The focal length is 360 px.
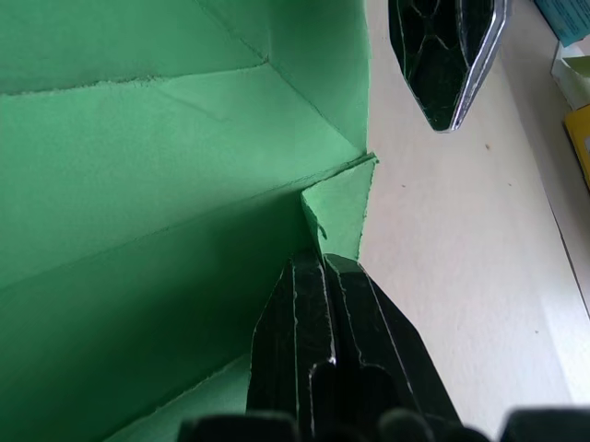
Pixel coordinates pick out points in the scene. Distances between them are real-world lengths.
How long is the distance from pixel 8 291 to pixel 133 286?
0.022 metres

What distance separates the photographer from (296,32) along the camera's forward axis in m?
0.124

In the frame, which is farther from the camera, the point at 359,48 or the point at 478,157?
the point at 478,157

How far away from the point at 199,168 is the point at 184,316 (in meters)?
0.037

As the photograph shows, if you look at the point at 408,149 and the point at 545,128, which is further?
the point at 545,128

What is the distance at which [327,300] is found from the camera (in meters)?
0.071

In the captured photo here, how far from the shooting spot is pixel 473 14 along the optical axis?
0.092m

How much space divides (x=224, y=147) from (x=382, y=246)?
0.208 ft

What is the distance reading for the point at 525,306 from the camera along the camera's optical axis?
17.3cm

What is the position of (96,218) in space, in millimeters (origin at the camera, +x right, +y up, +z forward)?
(-44, 0, 79)

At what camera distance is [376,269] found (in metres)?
0.122

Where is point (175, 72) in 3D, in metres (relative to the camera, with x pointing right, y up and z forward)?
(-0.033, 0.040, 0.097)

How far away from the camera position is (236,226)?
97mm

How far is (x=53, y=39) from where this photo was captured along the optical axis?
0.266ft

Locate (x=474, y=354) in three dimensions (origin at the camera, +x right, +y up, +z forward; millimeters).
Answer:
(69, -53, 140)

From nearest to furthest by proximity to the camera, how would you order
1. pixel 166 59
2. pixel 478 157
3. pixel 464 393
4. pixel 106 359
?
pixel 106 359 → pixel 166 59 → pixel 464 393 → pixel 478 157

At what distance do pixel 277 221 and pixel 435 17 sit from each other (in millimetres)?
70

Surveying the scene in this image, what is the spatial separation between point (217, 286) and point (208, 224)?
16 millimetres

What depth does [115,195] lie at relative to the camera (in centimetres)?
8.2

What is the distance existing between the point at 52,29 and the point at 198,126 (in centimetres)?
3.8

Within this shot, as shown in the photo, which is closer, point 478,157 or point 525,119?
point 478,157

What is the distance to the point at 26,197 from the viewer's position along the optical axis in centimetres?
7.2

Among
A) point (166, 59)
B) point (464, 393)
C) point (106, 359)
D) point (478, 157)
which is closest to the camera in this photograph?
point (106, 359)
